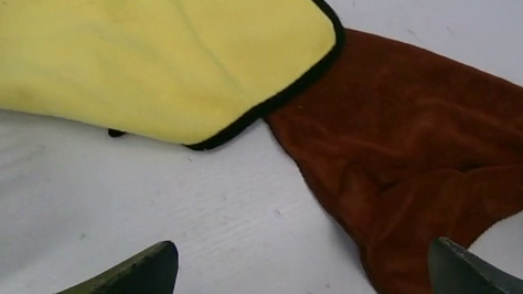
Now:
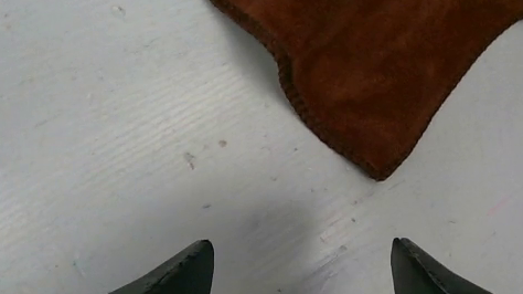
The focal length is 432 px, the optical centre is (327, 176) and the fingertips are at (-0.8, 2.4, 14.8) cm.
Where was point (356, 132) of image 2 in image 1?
[399, 291]
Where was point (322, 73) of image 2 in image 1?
[382, 255]
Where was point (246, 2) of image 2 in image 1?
[344, 214]
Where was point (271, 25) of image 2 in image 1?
[359, 230]
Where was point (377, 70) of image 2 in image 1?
[414, 254]
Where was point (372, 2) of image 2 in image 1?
[411, 214]
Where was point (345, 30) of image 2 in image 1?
[396, 230]
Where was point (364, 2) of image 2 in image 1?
[406, 215]
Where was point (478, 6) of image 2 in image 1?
[472, 214]
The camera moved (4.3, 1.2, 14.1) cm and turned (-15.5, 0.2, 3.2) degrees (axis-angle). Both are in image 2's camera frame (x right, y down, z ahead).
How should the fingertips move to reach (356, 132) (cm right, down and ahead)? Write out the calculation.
Match in image 1: (399, 291)
Lens distortion: small
Without the rotation = (399, 291) rotated by (15.5, -0.2, -3.2) degrees = (398, 168)
Parallax in x = 398 − 356 = 42 px
Pixels from centre = 398 − 327 = 71 px
Depth = (focal length × move right − pixels from centre × move ahead) ÷ parallax = (432 × 4.3 − 71 × 14.1) ÷ 42 = (1857.6 − 1001.1) ÷ 42 = 856.5 ÷ 42 = 20.4 cm
Right of the camera = (x − centre x) × depth ÷ focal length = (356 − 327) × 20.4 ÷ 432 = 1.4 cm
Down from the camera = (y − centre y) × depth ÷ focal length = (132 − 176) × 20.4 ÷ 432 = -2.1 cm
From the fingertips = (right, down, depth) − fingertips = (1.4, -2.1, 20.4) − (-0.8, 2.4, 14.8) = (2.2, -4.5, 5.6) cm
Between the fingers? no
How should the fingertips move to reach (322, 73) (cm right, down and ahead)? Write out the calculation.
Match in image 1: (382, 255)
Lens distortion: small
Without the rotation = (382, 255) rotated by (15.5, -0.2, -3.2) degrees = (381, 134)
Parallax in y = 134 − 73 = 61 px
Pixels from centre = 134 − 176 = -42 px
Depth = (focal length × move down − pixels from centre × move ahead) ÷ parallax = (432 × 1.2 − (-42) × 14.1) ÷ 61 = (518.4 − (-592.2)) ÷ 61 = 1110.6 ÷ 61 = 18.2 cm
Right of the camera = (x − centre x) × depth ÷ focal length = (322 − 327) × 18.2 ÷ 432 = -0.2 cm
Down from the camera = (y − centre y) × depth ÷ focal length = (73 − 176) × 18.2 ÷ 432 = -4.3 cm
From the fingertips = (right, down, depth) − fingertips = (-0.2, -4.3, 18.2) − (-0.8, 2.4, 14.8) = (0.6, -6.7, 3.4) cm
Between the fingers? no
